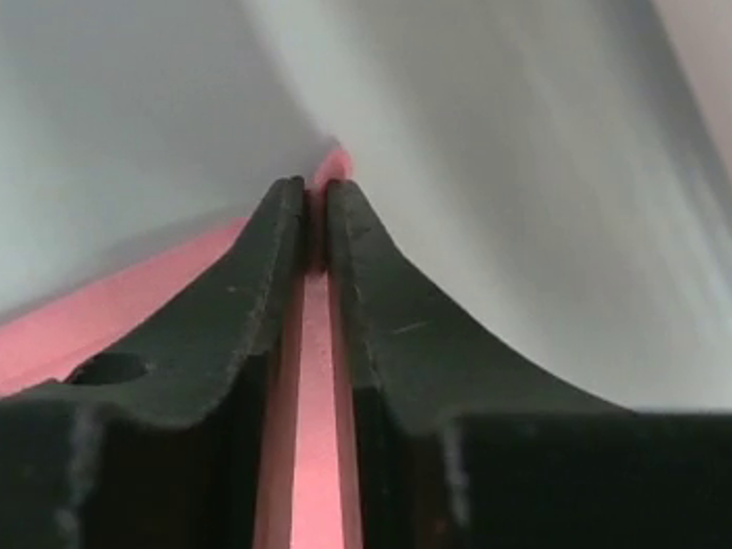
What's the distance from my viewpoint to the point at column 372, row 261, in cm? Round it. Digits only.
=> 11
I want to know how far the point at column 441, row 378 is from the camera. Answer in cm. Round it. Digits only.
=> 8
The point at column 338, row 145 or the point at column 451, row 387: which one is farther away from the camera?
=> point at column 338, row 145
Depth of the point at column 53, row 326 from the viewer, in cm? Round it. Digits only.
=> 17
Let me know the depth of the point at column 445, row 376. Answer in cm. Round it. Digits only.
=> 8
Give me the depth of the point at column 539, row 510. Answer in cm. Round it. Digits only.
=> 4
